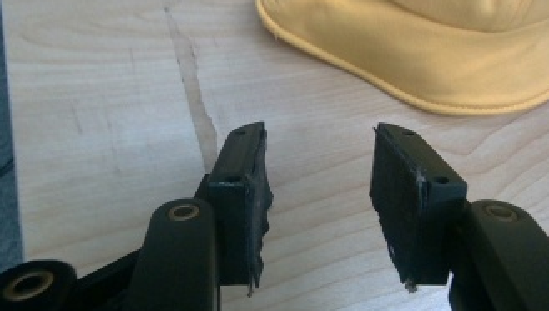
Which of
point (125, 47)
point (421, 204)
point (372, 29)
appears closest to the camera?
point (421, 204)

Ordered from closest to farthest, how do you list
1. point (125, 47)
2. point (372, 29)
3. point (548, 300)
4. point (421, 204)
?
point (548, 300) → point (421, 204) → point (372, 29) → point (125, 47)

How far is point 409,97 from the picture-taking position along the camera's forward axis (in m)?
0.17

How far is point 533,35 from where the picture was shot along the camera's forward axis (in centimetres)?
15.8

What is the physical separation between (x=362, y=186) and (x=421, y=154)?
83 mm

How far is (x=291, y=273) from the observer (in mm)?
155

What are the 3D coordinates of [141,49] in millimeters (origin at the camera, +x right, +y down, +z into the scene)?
(-65, -52, 178)

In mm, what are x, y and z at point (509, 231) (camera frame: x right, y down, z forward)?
(43, 14, 64)

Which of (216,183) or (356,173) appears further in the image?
(356,173)

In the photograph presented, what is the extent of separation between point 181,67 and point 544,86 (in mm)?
180

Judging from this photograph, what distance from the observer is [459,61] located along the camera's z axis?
15.7cm

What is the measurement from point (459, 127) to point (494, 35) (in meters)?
0.05

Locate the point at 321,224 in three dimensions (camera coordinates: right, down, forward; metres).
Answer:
(0.021, 0.031, 0.162)

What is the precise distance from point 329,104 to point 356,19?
42 millimetres

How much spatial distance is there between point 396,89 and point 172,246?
0.14 metres

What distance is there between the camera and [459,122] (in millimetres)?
179

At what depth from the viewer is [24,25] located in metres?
0.18

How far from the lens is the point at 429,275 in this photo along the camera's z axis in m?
0.08

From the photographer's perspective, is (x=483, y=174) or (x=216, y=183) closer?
(x=216, y=183)

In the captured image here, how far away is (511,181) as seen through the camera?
17.3cm

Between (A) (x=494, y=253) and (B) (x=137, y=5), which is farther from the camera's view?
(B) (x=137, y=5)

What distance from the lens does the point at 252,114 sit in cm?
17.3

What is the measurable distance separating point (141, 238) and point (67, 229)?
0.03 metres
